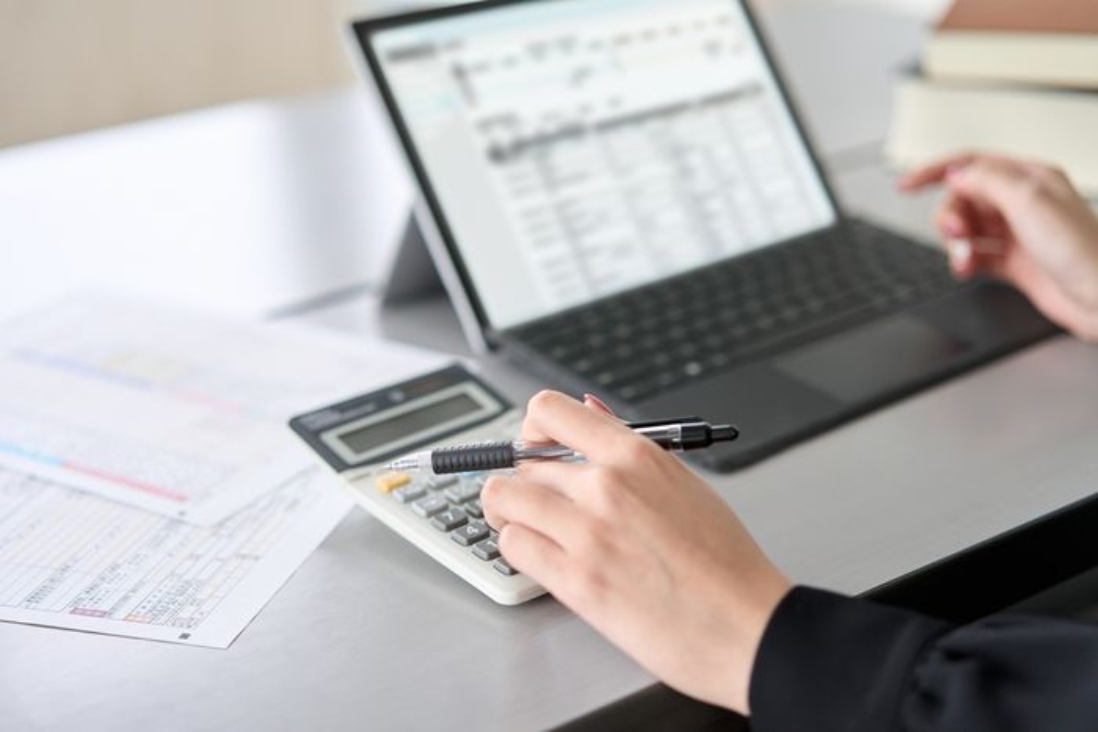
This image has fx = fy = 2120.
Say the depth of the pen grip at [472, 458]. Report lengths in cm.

86.3 centimetres

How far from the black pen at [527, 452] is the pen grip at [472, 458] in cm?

2.3 centimetres

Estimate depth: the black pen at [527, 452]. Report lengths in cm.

85.9 centimetres

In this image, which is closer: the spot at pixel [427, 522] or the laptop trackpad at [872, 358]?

the spot at pixel [427, 522]

